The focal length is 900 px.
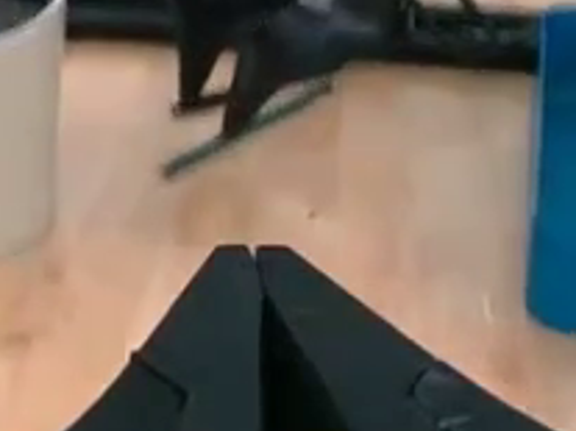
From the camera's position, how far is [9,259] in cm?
48.3

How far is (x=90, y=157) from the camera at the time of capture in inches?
22.27

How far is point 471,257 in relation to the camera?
0.511 metres

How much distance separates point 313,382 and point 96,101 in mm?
566

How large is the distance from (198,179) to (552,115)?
9.87 inches

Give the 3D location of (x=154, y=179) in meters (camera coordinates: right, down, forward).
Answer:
(-0.083, -0.023, 0.550)

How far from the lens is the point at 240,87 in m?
0.514

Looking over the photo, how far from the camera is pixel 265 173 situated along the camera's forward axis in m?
0.563

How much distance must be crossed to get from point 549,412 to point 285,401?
36.6 cm

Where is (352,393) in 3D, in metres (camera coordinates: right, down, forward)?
(0.005, 0.014, 0.072)

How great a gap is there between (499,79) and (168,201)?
0.905 feet

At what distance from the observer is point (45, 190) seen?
19.16 inches

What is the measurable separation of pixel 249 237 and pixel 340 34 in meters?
0.125

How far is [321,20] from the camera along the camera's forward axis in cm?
46.8

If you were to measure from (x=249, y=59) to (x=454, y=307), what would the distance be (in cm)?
17.2

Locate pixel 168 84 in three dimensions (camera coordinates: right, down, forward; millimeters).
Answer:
(-88, -95, 644)

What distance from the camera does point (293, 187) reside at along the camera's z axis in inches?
21.80

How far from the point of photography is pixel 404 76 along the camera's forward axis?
66.8 cm
